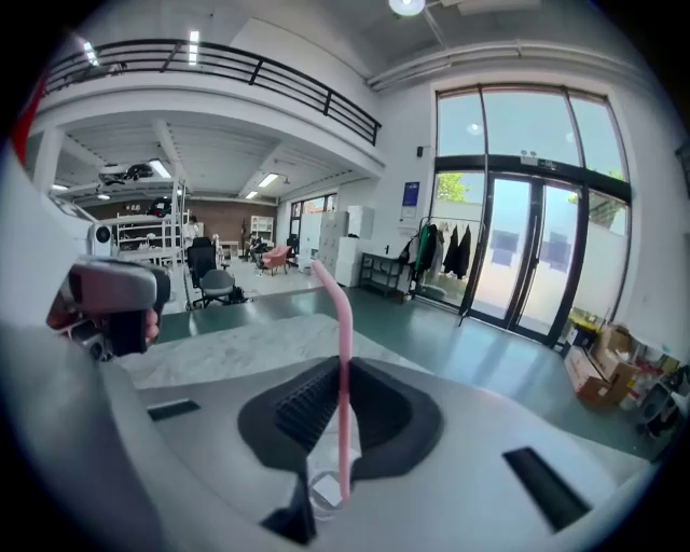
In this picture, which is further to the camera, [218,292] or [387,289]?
[387,289]

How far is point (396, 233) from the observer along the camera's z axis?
114.56 inches

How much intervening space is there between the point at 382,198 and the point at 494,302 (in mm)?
2765

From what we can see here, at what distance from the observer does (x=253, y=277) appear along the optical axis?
151.85 inches

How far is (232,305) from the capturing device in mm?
2154

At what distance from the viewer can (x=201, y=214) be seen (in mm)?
4745

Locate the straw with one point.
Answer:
(344, 325)

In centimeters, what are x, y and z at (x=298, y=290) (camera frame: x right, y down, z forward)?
(-97.5, 26.9, 313.0)

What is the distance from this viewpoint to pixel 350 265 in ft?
10.569

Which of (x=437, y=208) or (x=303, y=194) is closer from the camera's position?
(x=437, y=208)

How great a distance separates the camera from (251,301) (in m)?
2.544

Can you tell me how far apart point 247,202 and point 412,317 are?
7.010 meters

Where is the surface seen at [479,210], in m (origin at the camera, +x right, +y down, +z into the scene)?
(2.123, -1.069, 2.091)

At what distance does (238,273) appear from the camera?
3993 millimetres

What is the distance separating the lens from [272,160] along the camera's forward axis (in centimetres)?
262.7

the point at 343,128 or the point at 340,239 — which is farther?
the point at 340,239

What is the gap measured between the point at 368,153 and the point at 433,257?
220.7 cm

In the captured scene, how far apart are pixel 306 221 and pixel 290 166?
2105 mm

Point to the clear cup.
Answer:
[313, 493]
